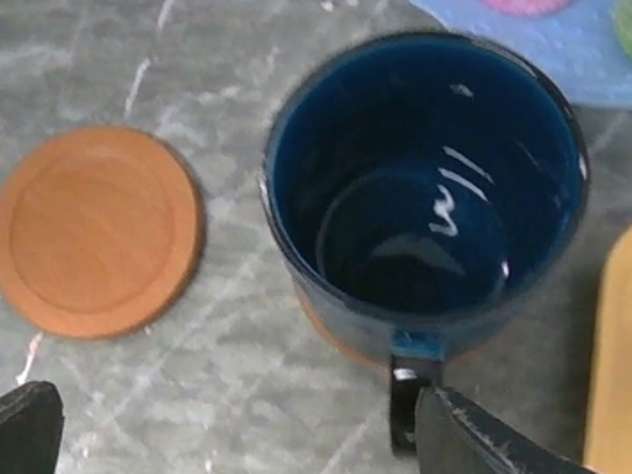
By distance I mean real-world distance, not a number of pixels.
1. Give me the direct distance from the spot at pixel (335, 175) to the spot at pixel (267, 157).
58 millimeters
2. distance camera the spot at pixel (120, 303)
303 millimeters
3. Which one is less deep in the scene, the spot at pixel (554, 214) or the spot at pixel (218, 401)?
the spot at pixel (554, 214)
4. The spot at pixel (120, 303) and the spot at pixel (558, 416): distance?
173 millimeters
